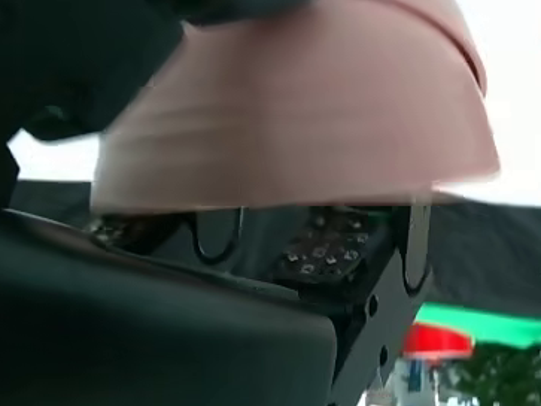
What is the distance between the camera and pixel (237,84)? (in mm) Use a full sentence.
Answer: Pixel (237,84) lies at roughly 113 millimeters from the camera.
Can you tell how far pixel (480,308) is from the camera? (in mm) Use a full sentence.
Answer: The distance between the lens and pixel (480,308) is 781 millimeters.
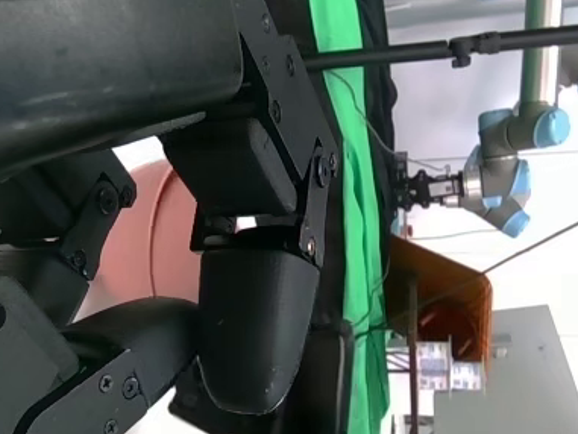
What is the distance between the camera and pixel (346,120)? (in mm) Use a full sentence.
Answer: Pixel (346,120) lies at roughly 951 millimeters from the camera.
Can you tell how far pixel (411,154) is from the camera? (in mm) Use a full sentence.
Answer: The distance between the lens and pixel (411,154) is 2164 millimeters.
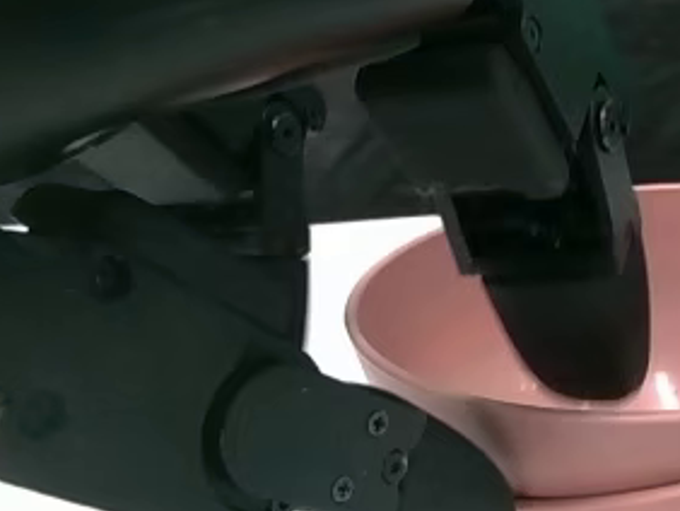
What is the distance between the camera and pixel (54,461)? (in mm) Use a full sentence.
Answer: Pixel (54,461) lies at roughly 93 millimeters from the camera.
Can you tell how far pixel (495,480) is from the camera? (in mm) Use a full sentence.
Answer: The distance between the lens and pixel (495,480) is 133 millimeters.
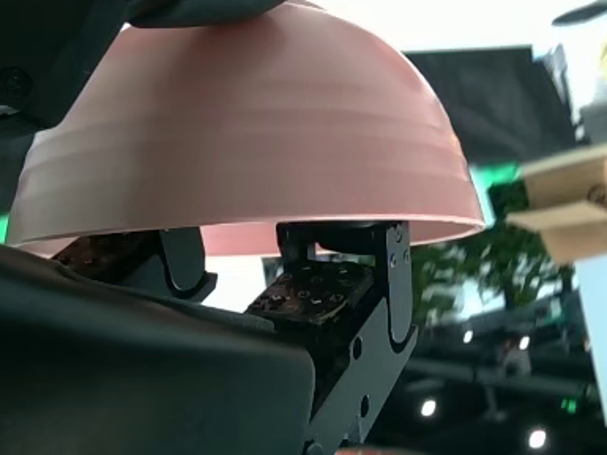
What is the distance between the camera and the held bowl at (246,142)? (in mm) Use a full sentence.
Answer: The held bowl at (246,142) lies at roughly 105 millimeters from the camera.
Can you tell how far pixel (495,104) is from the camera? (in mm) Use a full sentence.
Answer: The distance between the lens and pixel (495,104) is 878 millimeters.
